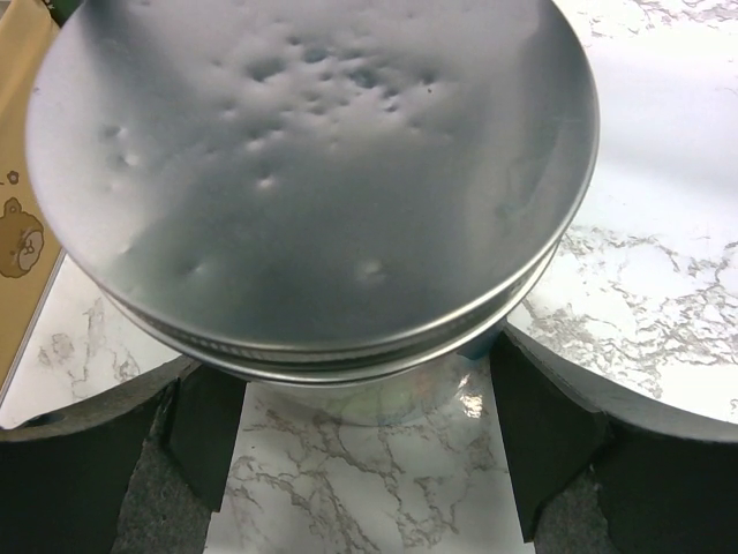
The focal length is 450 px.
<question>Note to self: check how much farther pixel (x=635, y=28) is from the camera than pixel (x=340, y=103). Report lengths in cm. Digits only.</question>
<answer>13.6</answer>
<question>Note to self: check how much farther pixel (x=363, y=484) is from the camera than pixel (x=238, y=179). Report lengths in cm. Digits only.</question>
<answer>8.0</answer>
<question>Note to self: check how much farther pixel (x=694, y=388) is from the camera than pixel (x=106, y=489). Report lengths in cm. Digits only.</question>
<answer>7.4</answer>
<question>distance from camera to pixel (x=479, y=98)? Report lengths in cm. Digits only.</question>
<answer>6.5</answer>
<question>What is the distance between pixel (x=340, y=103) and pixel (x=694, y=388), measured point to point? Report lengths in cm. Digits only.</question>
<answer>14.6</answer>
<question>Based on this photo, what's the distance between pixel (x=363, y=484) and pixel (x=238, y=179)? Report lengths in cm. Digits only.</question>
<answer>11.2</answer>
